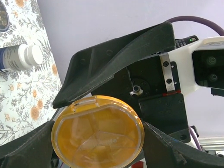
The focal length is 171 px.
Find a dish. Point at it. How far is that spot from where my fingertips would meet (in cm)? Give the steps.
Where the fingertips would meet: at (98, 125), depth ~ 14.9 cm
Dish: at (97, 134), depth ~ 13.1 cm
Ahead = object depth - fingertip depth = 13.1 - 14.9 = -1.8 cm
Right of the fingertips ~ -0.1 cm
Down from the fingertips ~ 0.4 cm
Total distance = sqrt(ahead**2 + right**2 + down**2) = sqrt((-1.8)**2 + (-0.1)**2 + 0.4**2) = 1.8 cm
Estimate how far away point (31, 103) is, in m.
0.46
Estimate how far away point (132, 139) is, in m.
0.13
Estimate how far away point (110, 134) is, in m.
0.13
